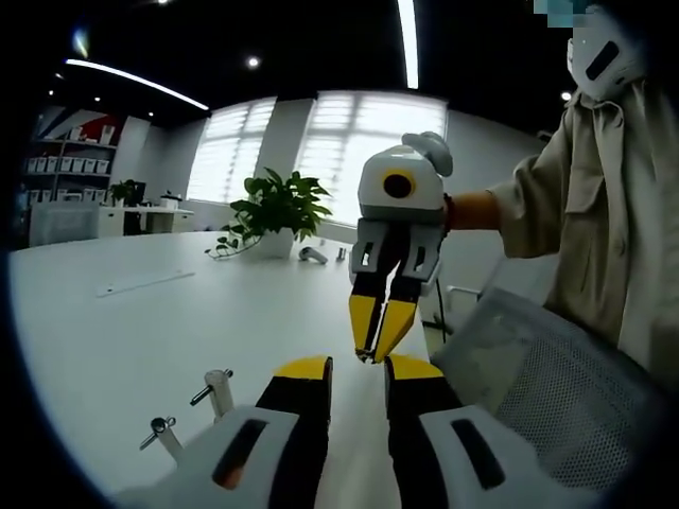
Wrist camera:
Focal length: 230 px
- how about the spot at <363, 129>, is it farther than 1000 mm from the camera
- Yes.
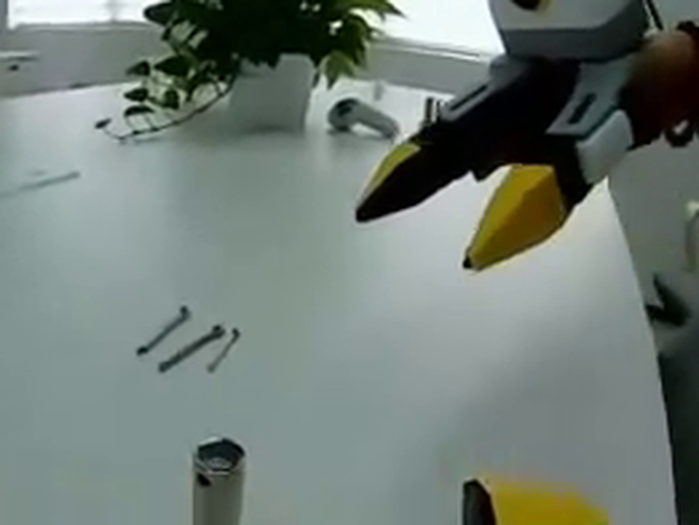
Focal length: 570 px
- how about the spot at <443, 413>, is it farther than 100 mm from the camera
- Yes.
